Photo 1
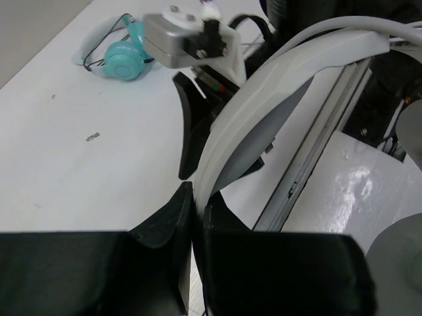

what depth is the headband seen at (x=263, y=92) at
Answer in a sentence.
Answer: The camera sees the headband seen at (x=263, y=92) at a depth of 9.7 cm.
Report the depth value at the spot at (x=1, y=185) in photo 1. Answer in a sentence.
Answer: The photo places the spot at (x=1, y=185) in photo 1 at a depth of 53.5 cm.
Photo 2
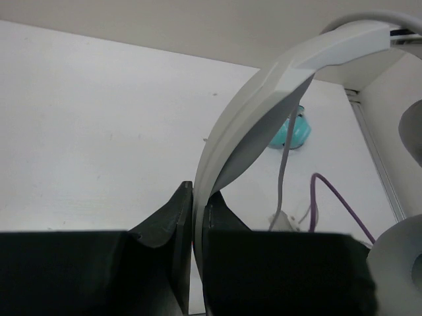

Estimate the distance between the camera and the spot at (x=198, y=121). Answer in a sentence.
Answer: From the lens, the spot at (x=198, y=121) is about 69.3 cm away.
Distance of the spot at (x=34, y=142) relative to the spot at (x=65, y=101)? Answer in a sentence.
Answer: The spot at (x=34, y=142) lies at a distance from the spot at (x=65, y=101) of about 12.4 cm.
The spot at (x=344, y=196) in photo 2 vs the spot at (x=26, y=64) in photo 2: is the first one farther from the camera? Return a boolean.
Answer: True
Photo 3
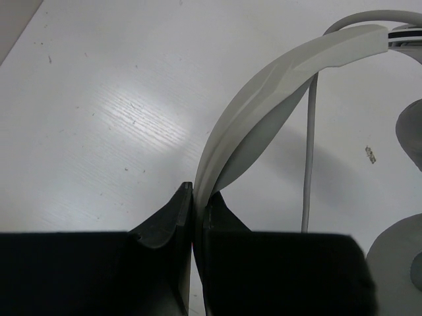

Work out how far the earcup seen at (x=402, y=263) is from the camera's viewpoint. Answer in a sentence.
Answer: The earcup seen at (x=402, y=263) sits 16.8 cm from the camera.
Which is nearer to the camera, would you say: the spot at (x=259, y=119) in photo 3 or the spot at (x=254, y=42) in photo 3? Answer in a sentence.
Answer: Looking at the spot at (x=259, y=119) in photo 3 and the spot at (x=254, y=42) in photo 3, what sits nearer the lens is the spot at (x=259, y=119) in photo 3.
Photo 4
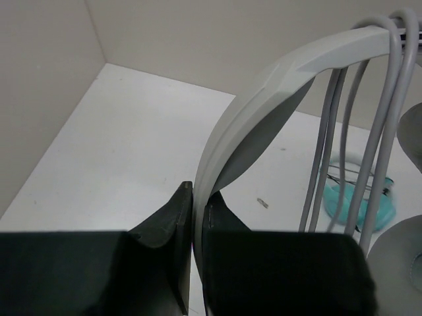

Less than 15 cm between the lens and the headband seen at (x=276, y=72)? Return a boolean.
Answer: True
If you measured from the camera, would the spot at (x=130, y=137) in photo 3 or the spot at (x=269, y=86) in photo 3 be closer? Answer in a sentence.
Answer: Looking at the spot at (x=130, y=137) in photo 3 and the spot at (x=269, y=86) in photo 3, the camera sits closer to the spot at (x=269, y=86) in photo 3.
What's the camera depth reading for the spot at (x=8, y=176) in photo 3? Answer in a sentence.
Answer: The depth of the spot at (x=8, y=176) in photo 3 is 35.0 cm.
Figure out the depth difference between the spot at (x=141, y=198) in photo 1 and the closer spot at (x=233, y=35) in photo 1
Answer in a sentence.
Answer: From the viewpoint, the spot at (x=141, y=198) in photo 1 is farther than the spot at (x=233, y=35) in photo 1 by approximately 32.1 cm.
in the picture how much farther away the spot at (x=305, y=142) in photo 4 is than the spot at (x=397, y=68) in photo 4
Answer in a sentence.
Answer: The distance from the camera to the spot at (x=305, y=142) in photo 4 minus the distance to the spot at (x=397, y=68) in photo 4 comes out to 61.5 cm.
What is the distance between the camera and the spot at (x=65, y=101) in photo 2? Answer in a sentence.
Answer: Looking through the camera, the spot at (x=65, y=101) in photo 2 is about 60.6 cm away.
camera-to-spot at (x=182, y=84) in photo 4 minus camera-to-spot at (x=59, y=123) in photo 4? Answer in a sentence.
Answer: The spot at (x=182, y=84) in photo 4 sits deeper in the scene than the spot at (x=59, y=123) in photo 4, by 12.6 cm.
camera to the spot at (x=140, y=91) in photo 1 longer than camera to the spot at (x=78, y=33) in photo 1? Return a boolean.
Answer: False
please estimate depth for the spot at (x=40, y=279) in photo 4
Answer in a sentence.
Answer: The spot at (x=40, y=279) in photo 4 has a depth from the camera of 3.0 cm.
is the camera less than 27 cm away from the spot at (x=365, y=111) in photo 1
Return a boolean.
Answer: False
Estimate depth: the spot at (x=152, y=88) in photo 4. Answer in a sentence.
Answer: Seen from the camera, the spot at (x=152, y=88) in photo 4 lies at a depth of 75.7 cm.
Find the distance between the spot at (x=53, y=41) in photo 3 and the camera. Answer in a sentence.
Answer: The z-distance from the camera to the spot at (x=53, y=41) in photo 3 is 35.2 cm.
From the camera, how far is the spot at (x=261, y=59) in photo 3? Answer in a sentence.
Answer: The camera's distance to the spot at (x=261, y=59) in photo 3 comes out to 39.7 cm.
